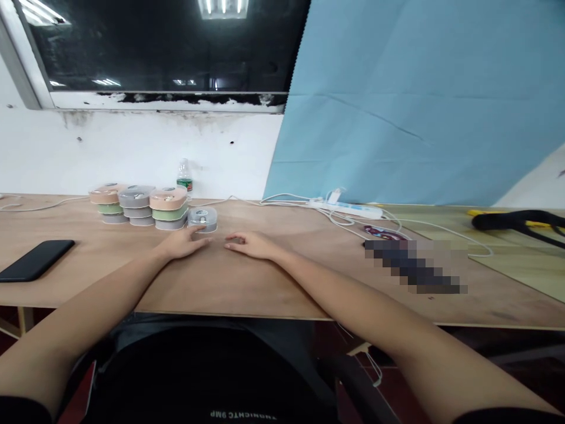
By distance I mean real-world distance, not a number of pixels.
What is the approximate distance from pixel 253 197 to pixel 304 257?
0.488 meters

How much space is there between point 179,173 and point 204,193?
152 mm

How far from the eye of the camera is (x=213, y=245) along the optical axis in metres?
0.462

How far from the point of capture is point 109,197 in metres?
0.402

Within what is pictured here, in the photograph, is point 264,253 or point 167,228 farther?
point 167,228

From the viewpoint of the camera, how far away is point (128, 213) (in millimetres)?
429

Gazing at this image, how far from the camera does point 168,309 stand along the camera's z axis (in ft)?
0.887

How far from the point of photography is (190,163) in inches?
25.51

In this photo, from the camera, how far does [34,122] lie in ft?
1.266

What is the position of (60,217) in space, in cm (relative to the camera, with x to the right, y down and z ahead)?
(-69.3, 2.5, 39.1)

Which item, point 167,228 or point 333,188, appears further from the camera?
point 333,188

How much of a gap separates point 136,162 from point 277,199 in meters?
0.617

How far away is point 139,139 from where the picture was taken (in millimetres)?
536

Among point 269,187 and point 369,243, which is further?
point 269,187

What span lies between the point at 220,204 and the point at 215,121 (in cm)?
38.7

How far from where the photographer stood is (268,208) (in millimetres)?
767

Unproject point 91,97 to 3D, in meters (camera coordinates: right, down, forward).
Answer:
(-0.610, -0.525, 0.446)

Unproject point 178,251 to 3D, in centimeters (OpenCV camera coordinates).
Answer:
(-20.2, 10.8, 33.9)

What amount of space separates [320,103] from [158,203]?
657 millimetres

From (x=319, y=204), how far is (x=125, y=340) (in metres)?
0.820

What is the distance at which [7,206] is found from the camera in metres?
0.363
